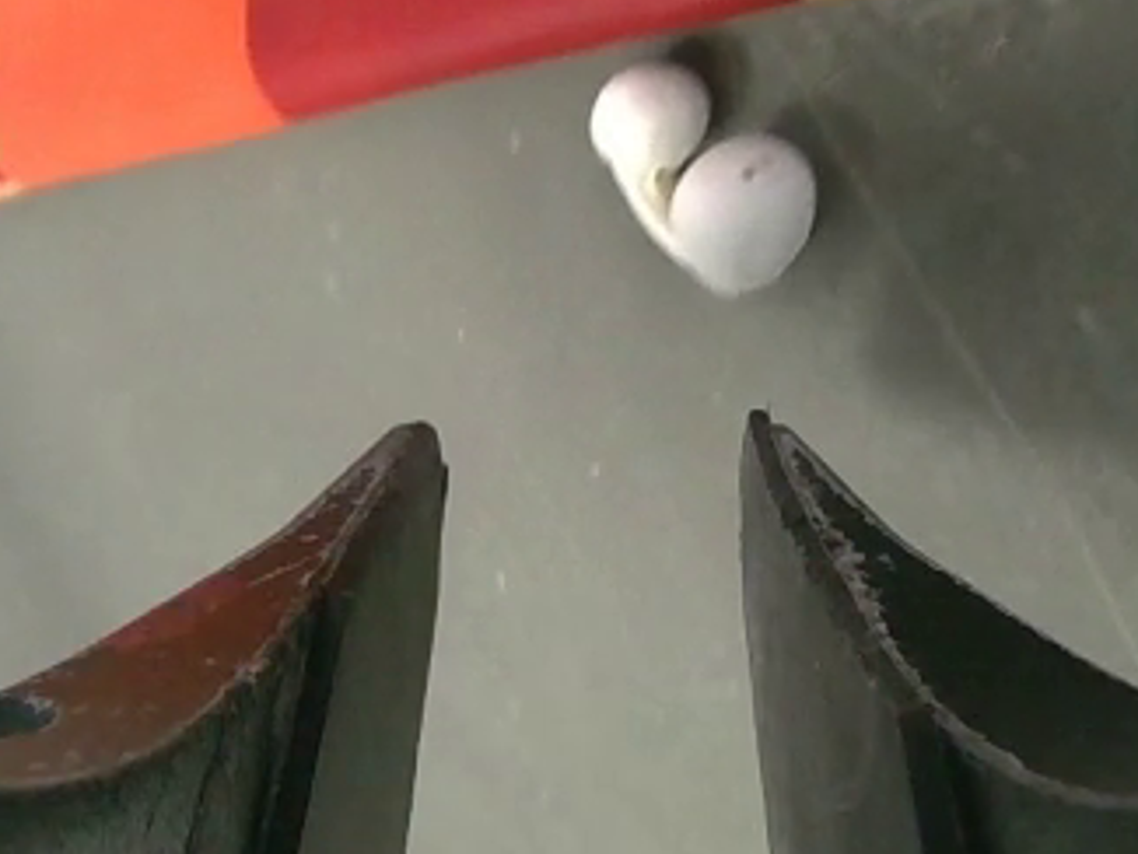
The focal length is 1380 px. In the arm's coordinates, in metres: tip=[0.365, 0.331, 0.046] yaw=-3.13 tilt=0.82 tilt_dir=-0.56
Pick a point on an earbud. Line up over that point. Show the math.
Earbud: pixel (723, 208)
Going straight down, the gripper lands at: (744, 354)
Error right in the image ≈ 0.004 m
Error up in the image ≈ 0.025 m
Image right, in the arm's axes = (cos(yaw), sin(yaw)) = (cos(-3.13), sin(-3.13)) = (-1.000, -0.012)
Image up, in the arm's axes = (-sin(yaw), cos(yaw)) = (0.012, -1.000)
Move = error right · image right + error up · image up = 0.004 · (-1.000, -0.012) + 0.025 · (0.012, -1.000) = (-0.004, -0.025) m
Target = tip + move = (0.365, 0.331) + (-0.004, -0.025) = (0.361, 0.306) m
Length of the move = √((-0.004)² + (-0.025)²) = 0.025 m
Already lined up (within 0.02 m)? 0.025 ≥ 0.02, so no
